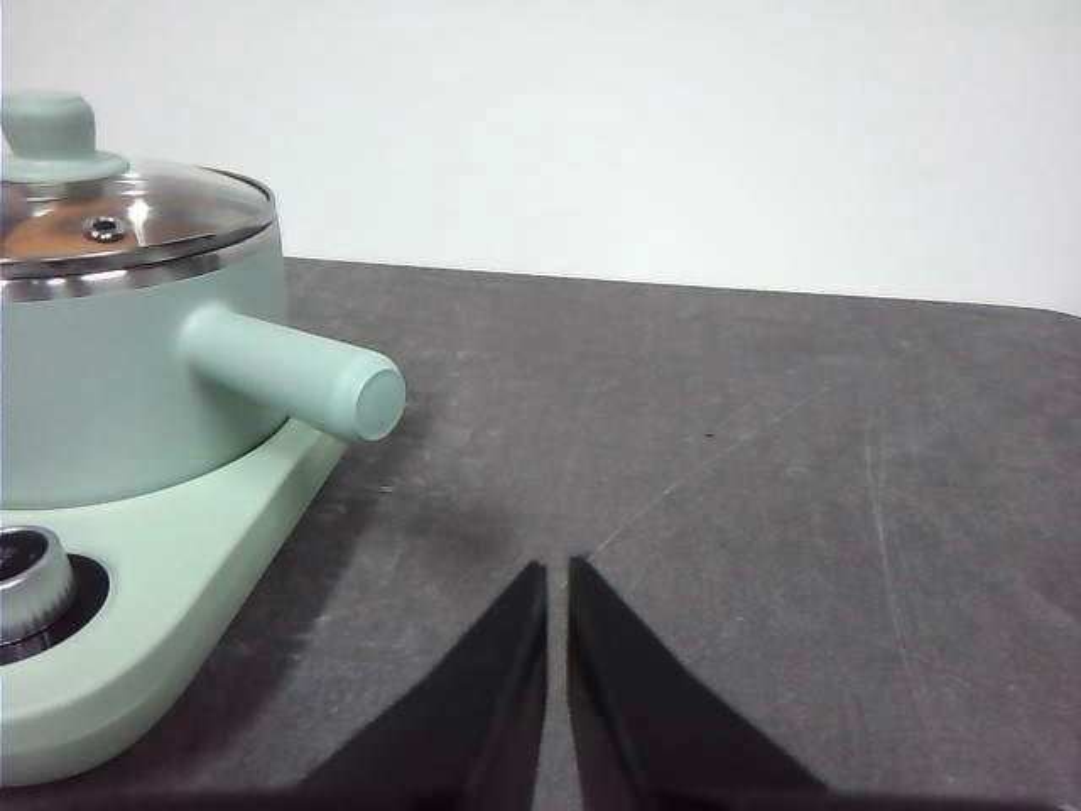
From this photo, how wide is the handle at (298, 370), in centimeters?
2.8 cm
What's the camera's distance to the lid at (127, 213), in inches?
10.8 in
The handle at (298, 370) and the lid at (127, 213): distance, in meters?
0.093 m
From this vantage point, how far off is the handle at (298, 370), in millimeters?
252 mm
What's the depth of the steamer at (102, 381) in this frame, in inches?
10.4 in
